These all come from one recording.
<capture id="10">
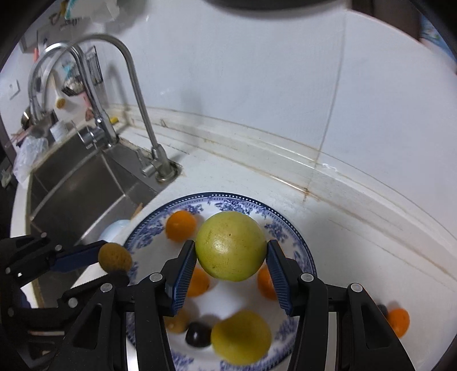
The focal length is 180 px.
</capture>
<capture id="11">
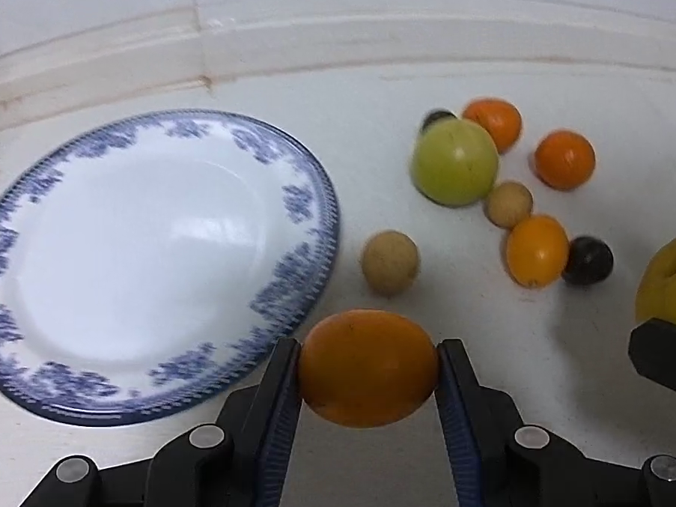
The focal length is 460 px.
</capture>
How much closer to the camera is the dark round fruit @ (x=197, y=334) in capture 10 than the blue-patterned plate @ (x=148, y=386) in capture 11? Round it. 5 centimeters
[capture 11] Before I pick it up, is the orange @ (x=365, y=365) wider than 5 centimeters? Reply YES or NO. NO
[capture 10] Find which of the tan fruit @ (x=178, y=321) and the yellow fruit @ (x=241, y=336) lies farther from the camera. the tan fruit
